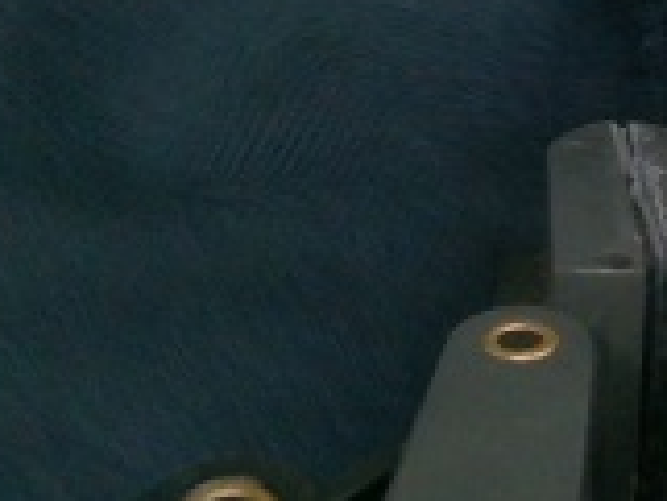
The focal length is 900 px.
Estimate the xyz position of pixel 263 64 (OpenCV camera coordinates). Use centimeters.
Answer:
(-0.9, -2.6, 12.7)

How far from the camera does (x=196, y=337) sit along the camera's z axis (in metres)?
0.11

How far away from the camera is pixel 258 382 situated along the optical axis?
110mm

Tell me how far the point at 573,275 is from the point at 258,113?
0.06 metres

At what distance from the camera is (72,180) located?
120mm

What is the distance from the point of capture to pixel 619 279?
0.08 m

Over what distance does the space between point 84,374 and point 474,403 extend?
5.7 cm

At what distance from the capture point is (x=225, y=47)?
0.13m

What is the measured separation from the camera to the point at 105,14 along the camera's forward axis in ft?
0.42

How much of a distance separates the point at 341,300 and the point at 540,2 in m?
0.06

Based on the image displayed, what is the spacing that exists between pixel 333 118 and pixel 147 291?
3.2 cm

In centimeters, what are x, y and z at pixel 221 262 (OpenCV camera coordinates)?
(-1.3, 0.1, 11.6)

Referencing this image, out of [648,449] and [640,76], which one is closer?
[648,449]

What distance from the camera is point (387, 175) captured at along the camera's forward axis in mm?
123

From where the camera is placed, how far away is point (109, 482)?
4.17 inches

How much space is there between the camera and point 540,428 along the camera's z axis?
0.204ft

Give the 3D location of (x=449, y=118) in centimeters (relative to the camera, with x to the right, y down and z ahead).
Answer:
(1.6, -1.9, 12.6)

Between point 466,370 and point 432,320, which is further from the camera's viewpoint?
point 432,320

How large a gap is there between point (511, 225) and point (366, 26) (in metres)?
0.04

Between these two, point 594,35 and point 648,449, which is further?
point 594,35

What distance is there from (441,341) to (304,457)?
0.90 inches
